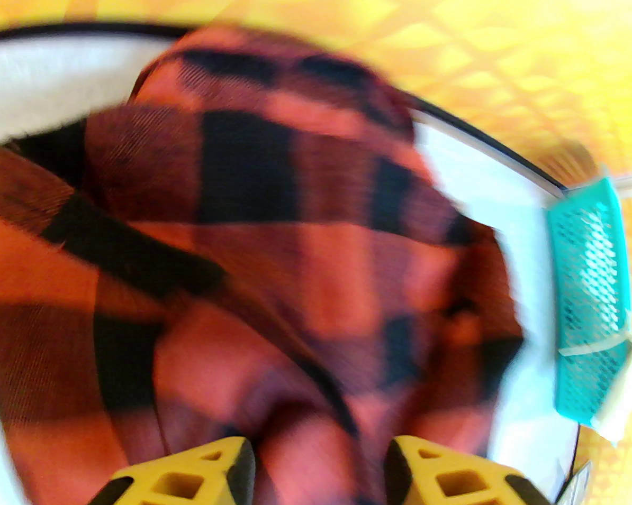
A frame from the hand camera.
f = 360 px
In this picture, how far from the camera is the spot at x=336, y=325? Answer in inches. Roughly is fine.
around 5 in

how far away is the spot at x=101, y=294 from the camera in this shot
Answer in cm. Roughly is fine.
around 8 cm

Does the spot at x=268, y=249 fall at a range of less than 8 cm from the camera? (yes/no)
no

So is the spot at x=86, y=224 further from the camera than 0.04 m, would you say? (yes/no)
yes

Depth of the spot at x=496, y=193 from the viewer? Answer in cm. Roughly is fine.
around 28 cm

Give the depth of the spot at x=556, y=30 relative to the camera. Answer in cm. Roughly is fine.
around 13 cm

